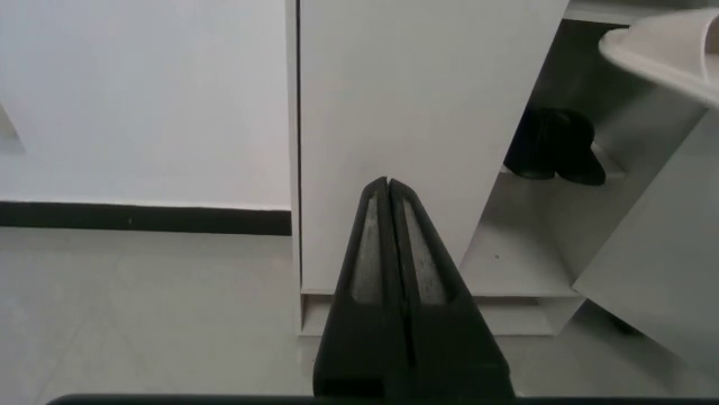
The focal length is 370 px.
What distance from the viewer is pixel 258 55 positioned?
0.616 meters

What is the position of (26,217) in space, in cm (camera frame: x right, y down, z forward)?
(-72.4, 2.4, 80.2)

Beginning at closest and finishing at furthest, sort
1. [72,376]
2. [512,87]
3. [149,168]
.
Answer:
1. [512,87]
2. [72,376]
3. [149,168]

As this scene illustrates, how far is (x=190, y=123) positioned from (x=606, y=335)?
0.949 m

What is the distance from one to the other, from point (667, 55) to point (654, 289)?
39.9 centimetres

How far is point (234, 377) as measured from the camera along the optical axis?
2.088ft

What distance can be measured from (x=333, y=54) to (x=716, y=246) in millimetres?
552

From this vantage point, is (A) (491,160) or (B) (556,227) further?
(B) (556,227)

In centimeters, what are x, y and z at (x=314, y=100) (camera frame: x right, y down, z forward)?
(-4.3, -10.6, 36.8)

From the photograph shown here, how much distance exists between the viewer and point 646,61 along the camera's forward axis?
33.0 centimetres

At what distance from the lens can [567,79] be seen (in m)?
0.674

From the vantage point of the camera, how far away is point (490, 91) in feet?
1.261

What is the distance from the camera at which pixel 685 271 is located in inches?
20.41

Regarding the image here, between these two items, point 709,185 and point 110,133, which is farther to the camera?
point 110,133

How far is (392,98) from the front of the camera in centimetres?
37.7

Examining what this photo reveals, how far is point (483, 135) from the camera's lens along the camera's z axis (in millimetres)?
420

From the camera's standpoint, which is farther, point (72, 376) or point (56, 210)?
point (56, 210)

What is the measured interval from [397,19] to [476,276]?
485 millimetres

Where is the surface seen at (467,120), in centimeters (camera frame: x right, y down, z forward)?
(12.1, -9.4, 40.4)

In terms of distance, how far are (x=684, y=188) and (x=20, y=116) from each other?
1.062 meters

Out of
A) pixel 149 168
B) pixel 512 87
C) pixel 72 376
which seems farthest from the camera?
pixel 149 168

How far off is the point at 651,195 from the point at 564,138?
0.470ft

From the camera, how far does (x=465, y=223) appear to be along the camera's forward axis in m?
0.511
